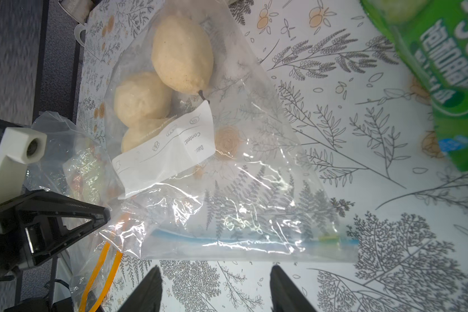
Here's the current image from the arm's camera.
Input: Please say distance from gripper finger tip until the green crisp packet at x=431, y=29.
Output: 15.1cm.
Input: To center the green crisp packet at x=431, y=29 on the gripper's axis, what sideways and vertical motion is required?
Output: Right 10.1cm, then up 10.3cm.
